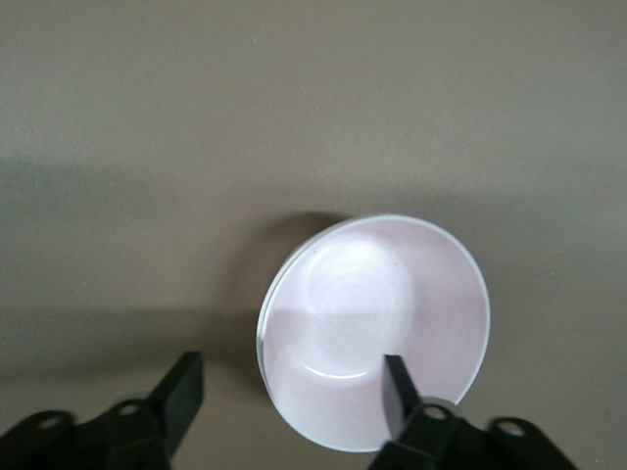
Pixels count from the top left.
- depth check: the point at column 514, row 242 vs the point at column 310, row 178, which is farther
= point at column 514, row 242
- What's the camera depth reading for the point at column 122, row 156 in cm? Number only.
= 18.5
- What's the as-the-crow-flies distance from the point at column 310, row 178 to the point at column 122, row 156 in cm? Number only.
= 9.5
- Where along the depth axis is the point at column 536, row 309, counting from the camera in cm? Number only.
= 25.9
